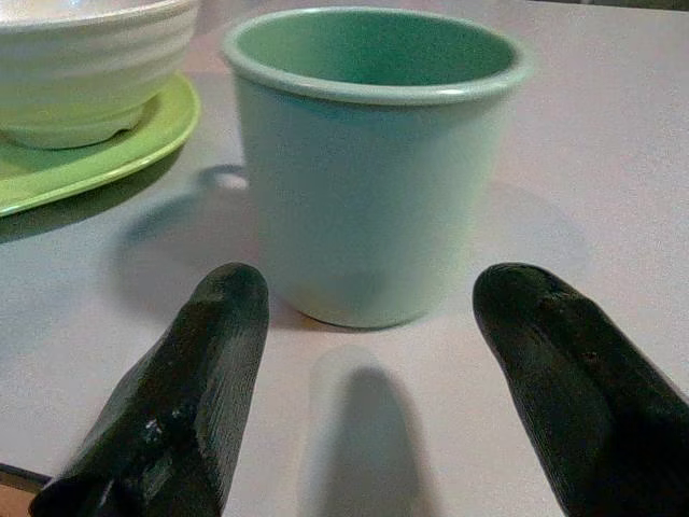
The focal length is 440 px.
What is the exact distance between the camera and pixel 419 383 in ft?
0.421

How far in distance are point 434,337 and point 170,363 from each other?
96mm

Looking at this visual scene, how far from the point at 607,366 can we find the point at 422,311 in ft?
0.282

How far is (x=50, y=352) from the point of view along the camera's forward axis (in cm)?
13.4

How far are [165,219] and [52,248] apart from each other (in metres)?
0.044

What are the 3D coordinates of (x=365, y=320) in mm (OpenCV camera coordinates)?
(8, 22, 142)

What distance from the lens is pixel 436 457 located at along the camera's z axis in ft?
0.367

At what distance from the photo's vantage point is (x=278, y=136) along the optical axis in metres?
0.110

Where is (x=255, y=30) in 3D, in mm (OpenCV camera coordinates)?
(-26, -68, 132)

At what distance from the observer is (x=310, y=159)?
0.357ft

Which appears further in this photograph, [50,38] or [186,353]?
[50,38]

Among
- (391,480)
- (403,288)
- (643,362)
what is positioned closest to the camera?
(643,362)

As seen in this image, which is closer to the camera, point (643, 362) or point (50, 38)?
point (643, 362)

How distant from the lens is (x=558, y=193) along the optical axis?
21.3cm

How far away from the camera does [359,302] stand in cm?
13.7

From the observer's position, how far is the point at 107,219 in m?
0.186

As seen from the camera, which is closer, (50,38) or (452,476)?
(452,476)

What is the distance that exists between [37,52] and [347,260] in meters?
0.139

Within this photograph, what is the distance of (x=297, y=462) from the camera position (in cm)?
11.0

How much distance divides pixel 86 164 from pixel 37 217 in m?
0.035

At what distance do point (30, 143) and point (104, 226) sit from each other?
0.073 metres

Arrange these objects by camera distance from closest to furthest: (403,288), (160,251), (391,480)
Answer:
(391,480), (403,288), (160,251)

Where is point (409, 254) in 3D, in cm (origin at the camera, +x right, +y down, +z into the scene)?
(2.0, 0.1, 12.8)
